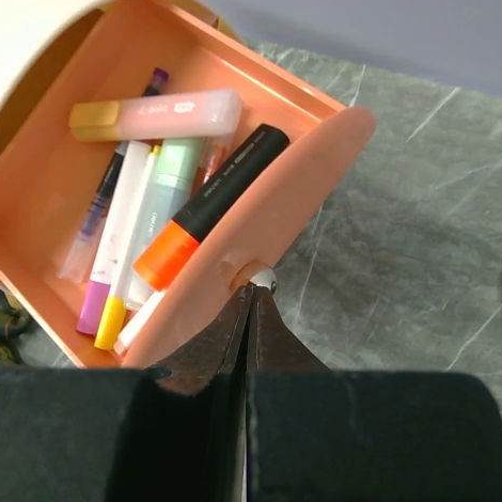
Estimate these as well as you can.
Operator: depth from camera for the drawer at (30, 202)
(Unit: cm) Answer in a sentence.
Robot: From where the picture was taken, the drawer at (30, 202) is about 25.1 centimeters away.
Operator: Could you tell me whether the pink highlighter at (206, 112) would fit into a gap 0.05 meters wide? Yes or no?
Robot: yes
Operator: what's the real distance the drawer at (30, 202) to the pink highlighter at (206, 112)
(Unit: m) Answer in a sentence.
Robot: A straight line from the drawer at (30, 202) to the pink highlighter at (206, 112) would be 0.124 meters long.
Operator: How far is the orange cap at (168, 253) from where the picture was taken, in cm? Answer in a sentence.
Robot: In camera coordinates, the orange cap at (168, 253) has a depth of 21.4 centimeters.
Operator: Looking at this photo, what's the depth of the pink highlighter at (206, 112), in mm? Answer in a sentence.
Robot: The pink highlighter at (206, 112) appears at a camera distance of 216 millimeters.
